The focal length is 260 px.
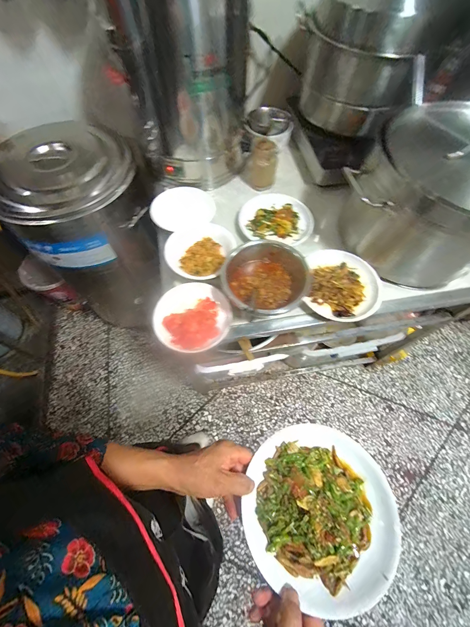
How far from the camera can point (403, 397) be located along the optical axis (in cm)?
116.5

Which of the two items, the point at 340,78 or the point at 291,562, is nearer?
the point at 291,562

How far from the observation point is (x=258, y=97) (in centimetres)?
81.8

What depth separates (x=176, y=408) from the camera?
1197 millimetres

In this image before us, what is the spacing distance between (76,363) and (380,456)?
56.47 inches

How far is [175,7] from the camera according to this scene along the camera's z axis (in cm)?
47.0

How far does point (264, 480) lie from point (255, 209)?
0.644 metres

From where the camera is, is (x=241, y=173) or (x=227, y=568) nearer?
(x=241, y=173)

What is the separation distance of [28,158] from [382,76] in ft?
3.062

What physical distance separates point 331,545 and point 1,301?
190.2 centimetres

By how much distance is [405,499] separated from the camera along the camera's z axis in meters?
1.016

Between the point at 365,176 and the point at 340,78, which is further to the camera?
the point at 340,78

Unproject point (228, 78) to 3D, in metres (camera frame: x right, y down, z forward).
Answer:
(-0.016, -0.571, 0.630)

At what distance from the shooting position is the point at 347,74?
647 mm

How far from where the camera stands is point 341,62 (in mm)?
636

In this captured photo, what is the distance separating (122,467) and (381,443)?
1154 millimetres

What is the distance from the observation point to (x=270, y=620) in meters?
0.299

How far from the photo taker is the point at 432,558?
917 millimetres

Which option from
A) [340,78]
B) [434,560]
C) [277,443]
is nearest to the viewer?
[277,443]

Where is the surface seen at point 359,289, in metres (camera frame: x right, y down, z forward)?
(0.301, -0.059, 0.625)

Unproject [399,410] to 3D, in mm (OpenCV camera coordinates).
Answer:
(732, 430, 1149)

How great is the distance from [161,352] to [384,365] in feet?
3.580

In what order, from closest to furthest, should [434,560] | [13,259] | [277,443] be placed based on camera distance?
1. [277,443]
2. [434,560]
3. [13,259]
